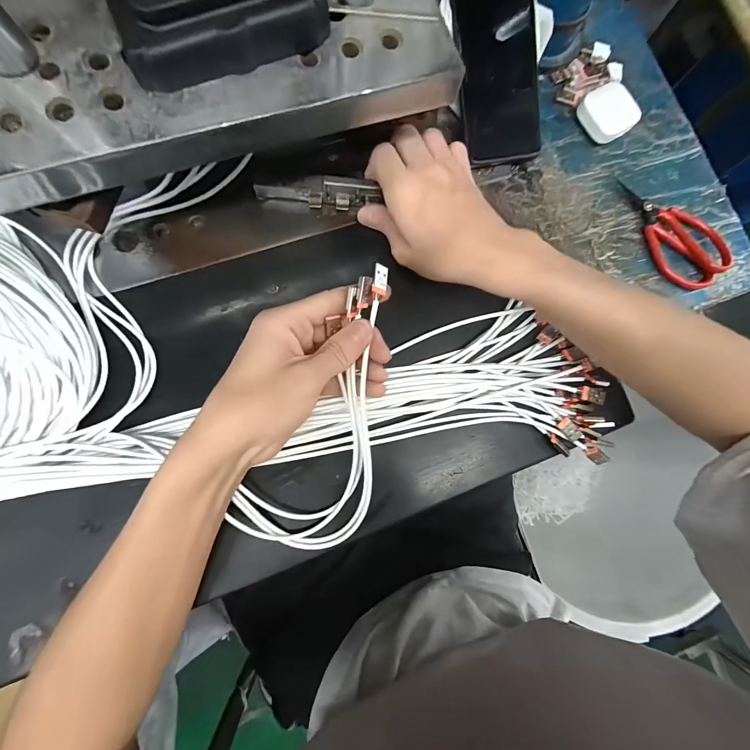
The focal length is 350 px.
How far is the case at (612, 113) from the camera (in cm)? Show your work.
Endpoints: (582, 128), (632, 95)
True size ≈ 5.8 cm
Size in the image = √((632 − 582)² + (128 − 95)²) = 60 px
Distance from the camera = focal length × true size / size in the image = 350 × 5.8 / 60 = 33.8 cm
